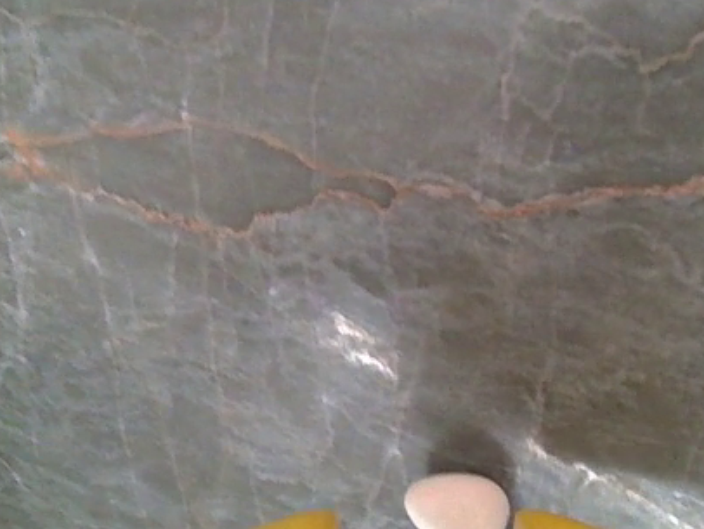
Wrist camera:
Query: Taking 7 centimetres as the threshold, is the white earbud located at (x=456, y=503) beyond it from the camera?
1: No
2: Yes
Result: 2
Query: what is distance of point (x=522, y=188) to the camera
1: 19.5 centimetres
2: 9.6 centimetres
3: 39.6 centimetres
Result: 2
Query: Depth estimate for point (x=247, y=262), please.
1: 20.6 centimetres
2: 11.7 centimetres
Result: 2
Query: Looking at this photo, what's the depth of point (x=260, y=372)?
1: 7.6 centimetres
2: 19.3 centimetres
3: 4.8 centimetres
4: 12.1 centimetres
Result: 4
Query: Is the camera more than 23 centimetres away from point (x=26, y=418)?
1: Yes
2: No
Result: 2
Query: distance camera point (x=645, y=78)
1: 5.0 centimetres
2: 1.7 centimetres
3: 2.9 centimetres
4: 8.6 centimetres
Result: 4
Query: Depth to point (x=378, y=87), please.
1: 10.0 centimetres
2: 5.4 centimetres
Result: 1
